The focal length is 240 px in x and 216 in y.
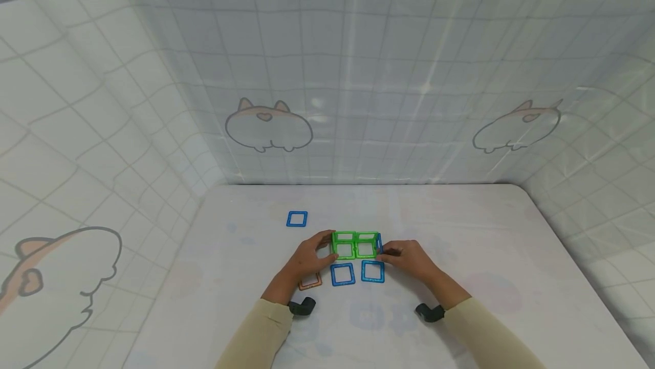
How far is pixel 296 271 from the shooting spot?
519 mm

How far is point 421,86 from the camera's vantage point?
0.475 m

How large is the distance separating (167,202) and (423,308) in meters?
0.635

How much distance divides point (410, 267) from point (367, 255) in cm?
12.2

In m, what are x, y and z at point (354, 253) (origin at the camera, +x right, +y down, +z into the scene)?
(0.045, 0.196, 0.608)

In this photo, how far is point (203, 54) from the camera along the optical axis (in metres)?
0.433

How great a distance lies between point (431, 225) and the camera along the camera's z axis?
2.150ft

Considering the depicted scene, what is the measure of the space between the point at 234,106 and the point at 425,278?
56.8cm

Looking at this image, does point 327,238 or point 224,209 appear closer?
point 327,238

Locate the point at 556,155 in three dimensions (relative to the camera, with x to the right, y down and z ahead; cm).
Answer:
(57.4, -8.3, 61.9)

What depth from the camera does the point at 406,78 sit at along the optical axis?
0.462 metres

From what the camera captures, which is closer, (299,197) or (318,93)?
(318,93)

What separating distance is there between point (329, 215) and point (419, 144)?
1.067ft

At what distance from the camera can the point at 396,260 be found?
1.760 feet

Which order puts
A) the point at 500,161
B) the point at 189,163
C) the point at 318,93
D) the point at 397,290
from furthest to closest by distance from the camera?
the point at 500,161
the point at 189,163
the point at 397,290
the point at 318,93

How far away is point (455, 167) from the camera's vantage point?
702 mm

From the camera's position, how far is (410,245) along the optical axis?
0.520m

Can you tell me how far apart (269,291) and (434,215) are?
482 millimetres

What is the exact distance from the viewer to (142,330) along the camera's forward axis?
0.511 meters

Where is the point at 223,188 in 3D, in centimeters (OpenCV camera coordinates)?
(-37.1, 1.3, 77.7)

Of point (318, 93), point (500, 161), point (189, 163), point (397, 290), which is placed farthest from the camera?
point (500, 161)

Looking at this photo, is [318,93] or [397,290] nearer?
[318,93]

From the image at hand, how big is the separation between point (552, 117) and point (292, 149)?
636mm
